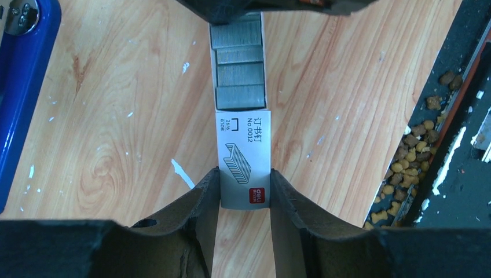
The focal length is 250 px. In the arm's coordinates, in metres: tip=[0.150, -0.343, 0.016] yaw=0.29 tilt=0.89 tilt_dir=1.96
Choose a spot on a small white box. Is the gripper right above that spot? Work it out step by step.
Small white box: pixel (245, 156)
Going straight down, the gripper lands at: (247, 170)
Error right in the image ≈ 0.001 m
Error up in the image ≈ 0.009 m
Image right, in the arm's axes = (cos(yaw), sin(yaw)) = (cos(0.29), sin(0.29)) = (0.958, 0.286)
Image up, in the arm's axes = (-sin(yaw), cos(yaw)) = (-0.286, 0.958)
Move = error right * image right + error up * image up = 0.001 * (0.958, 0.286) + 0.009 * (-0.286, 0.958) = (-0.002, 0.009) m
New position = tip + move = (0.150, -0.343) + (-0.002, 0.009) = (0.148, -0.334) m
Distance to move = sqrt((-0.002)^2 + 0.009^2) = 0.009 m
Lined up (within 0.02 m)? 0.009 < 0.02, so yes
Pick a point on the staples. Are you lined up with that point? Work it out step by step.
Staples: pixel (238, 75)
Going straight down, the gripper lands at: (247, 170)
Error right in the image ≈ -0.004 m
Error up in the image ≈ 0.053 m
Image right, in the arm's axes = (cos(yaw), sin(yaw)) = (cos(0.29), sin(0.29)) = (0.958, 0.286)
Image up, in the arm's axes = (-sin(yaw), cos(yaw)) = (-0.286, 0.958)
Move = error right * image right + error up * image up = -0.004 * (0.958, 0.286) + 0.053 * (-0.286, 0.958) = (-0.019, 0.050) m
New position = tip + move = (0.150, -0.343) + (-0.019, 0.050) = (0.131, -0.293) m
Distance to move = sqrt((-0.019)^2 + 0.050^2) = 0.053 m
Lined up (within 0.02 m)? 0.053 >= 0.02, so no
